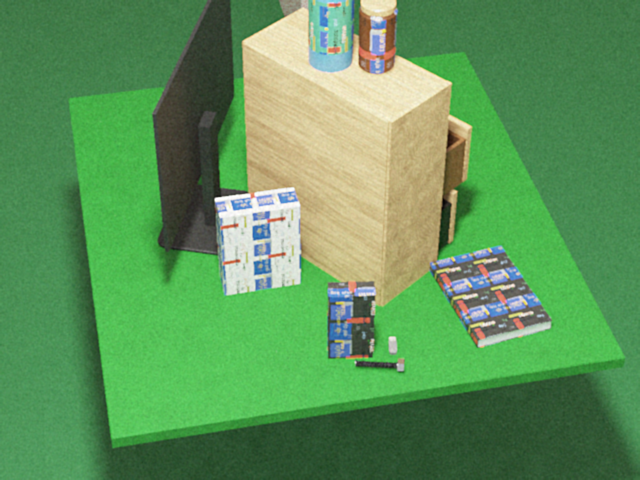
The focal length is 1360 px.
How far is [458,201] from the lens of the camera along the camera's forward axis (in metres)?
3.057

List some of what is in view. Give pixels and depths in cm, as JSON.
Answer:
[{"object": "bolt", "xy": [383, 364], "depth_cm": 265.5}, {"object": "box", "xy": [350, 319], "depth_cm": 261.7}]

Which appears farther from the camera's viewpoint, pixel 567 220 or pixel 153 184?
pixel 567 220

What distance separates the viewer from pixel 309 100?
262.6 centimetres

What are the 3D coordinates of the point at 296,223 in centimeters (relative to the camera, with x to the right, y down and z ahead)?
(-4.7, -3.3, 273.9)

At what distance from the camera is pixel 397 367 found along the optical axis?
2652mm

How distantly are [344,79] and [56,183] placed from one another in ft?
5.664

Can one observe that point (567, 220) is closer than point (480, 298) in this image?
No

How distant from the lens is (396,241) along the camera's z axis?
106.90 inches

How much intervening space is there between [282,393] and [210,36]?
2.488ft

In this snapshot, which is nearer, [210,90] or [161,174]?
[161,174]

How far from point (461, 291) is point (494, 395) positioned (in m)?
0.734

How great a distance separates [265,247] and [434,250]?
36.5 centimetres

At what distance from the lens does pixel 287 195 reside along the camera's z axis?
2.734m

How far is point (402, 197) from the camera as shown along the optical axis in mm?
2650

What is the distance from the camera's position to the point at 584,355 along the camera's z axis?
269.8 cm

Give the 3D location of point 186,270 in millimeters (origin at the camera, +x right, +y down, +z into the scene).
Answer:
(-284, 65, 2881)

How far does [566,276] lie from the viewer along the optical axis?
2.872 metres
